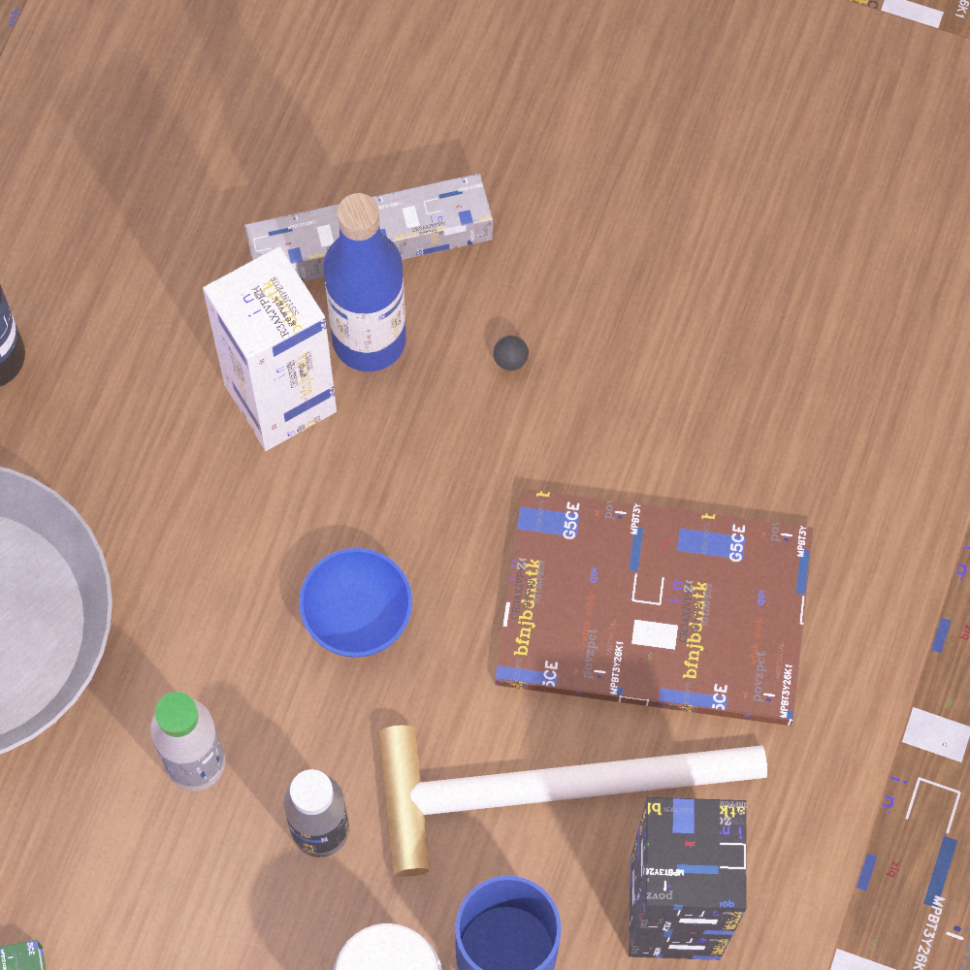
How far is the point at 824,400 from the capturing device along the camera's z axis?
83.91 inches

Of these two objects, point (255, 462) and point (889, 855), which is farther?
point (889, 855)

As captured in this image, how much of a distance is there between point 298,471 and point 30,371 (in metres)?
0.233

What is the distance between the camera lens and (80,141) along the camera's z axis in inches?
86.86

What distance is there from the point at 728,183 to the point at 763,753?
0.490 meters

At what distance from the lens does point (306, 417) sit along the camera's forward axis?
6.882ft

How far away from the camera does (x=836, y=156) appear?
2.206m

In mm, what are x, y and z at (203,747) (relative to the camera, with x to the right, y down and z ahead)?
(-204, 190, 1924)

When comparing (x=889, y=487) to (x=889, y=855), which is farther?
(x=889, y=855)

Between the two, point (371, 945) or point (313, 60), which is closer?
point (371, 945)

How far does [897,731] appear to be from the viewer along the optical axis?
2038 millimetres

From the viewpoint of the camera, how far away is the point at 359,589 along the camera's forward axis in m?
2.070

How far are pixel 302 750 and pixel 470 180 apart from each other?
19.00 inches

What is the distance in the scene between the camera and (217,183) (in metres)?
2.194

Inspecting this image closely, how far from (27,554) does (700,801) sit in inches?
23.32

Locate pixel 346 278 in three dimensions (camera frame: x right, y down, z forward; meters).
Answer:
(-0.104, -0.154, 1.992)

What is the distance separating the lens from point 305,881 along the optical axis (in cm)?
199.5
